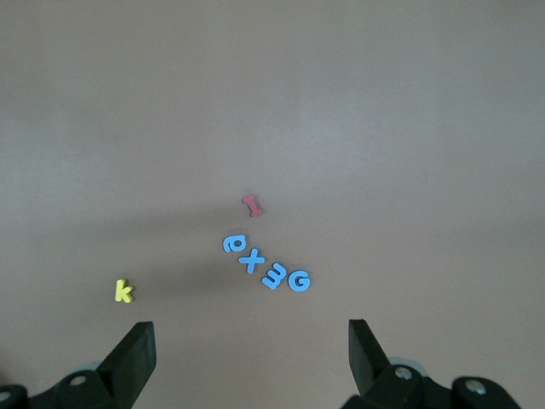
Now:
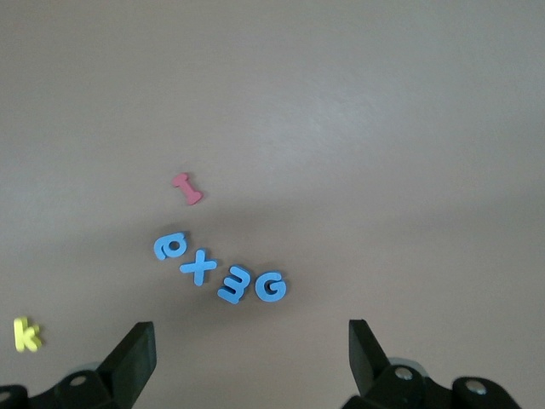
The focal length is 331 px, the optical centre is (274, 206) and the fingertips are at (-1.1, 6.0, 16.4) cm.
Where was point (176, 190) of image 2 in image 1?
[245, 205]
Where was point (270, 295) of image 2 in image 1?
[298, 286]
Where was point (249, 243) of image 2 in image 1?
[288, 248]
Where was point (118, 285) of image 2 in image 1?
[193, 266]
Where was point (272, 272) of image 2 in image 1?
[302, 271]
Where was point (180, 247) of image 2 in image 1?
[241, 245]
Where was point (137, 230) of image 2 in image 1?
[213, 229]
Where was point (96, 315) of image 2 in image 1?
[174, 284]
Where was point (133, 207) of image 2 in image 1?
[213, 213]
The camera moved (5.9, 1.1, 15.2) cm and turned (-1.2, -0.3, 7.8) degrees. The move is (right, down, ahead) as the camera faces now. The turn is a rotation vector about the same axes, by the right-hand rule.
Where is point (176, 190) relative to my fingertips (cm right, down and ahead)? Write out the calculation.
Same point in image 1: (245, 205)
Lens distortion: small
Corrected for the turn = (245, 205) rotated by (1.2, 0.3, -7.8) degrees = (246, 202)
Shift in x = 246 - 176 = 70 px
Pixels from centre = 246 - 274 = -28 px
Depth = (focal length * move right - pixels from centre * move ahead) / shift = (331 * 5.9 - (-28) * 15.2) / 70 = (1952.9 - (-425.6)) / 70 = 2378.5 / 70 = 34.0 cm
Right of the camera = (x - centre x) * depth / focal length = (176 - 274) * 34.0 / 331 = -10.1 cm
Down from the camera = (y - centre y) * depth / focal length = (190 - 206) * 34.0 / 331 = -1.6 cm
From the fingertips = (right, down, depth) - fingertips = (-10.1, -1.6, 34.0) - (-1.1, 6.0, 16.4) = (-9.0, -7.6, 17.6) cm
Between the fingers? no
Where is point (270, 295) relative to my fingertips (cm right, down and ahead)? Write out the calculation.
Same point in image 1: (298, 286)
Lens distortion: small
Corrected for the turn = (298, 286) rotated by (1.2, 0.3, -7.8) degrees = (310, 275)
Shift in x = 310 - 270 = 40 px
Pixels from centre = 310 - 274 = 36 px
Depth = (focal length * move right - pixels from centre * move ahead) / shift = (331 * 5.9 - 36 * 15.2) / 40 = (1952.9 - 547.2) / 40 = 1405.7 / 40 = 35.1 cm
Right of the camera = (x - centre x) * depth / focal length = (270 - 274) * 35.1 / 331 = -0.4 cm
Down from the camera = (y - centre y) * depth / focal length = (295 - 206) * 35.1 / 331 = 9.4 cm
From the fingertips = (right, down, depth) - fingertips = (-0.4, 9.4, 35.1) - (-1.1, 6.0, 16.4) = (0.7, 3.4, 18.7) cm
Between the fingers? no
